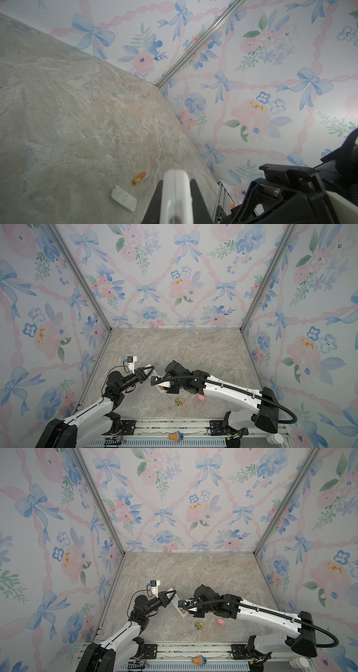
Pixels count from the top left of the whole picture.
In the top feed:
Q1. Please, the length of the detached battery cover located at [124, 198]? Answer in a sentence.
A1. Judging from the image, the detached battery cover located at [124, 198] is about 6.2 cm long.

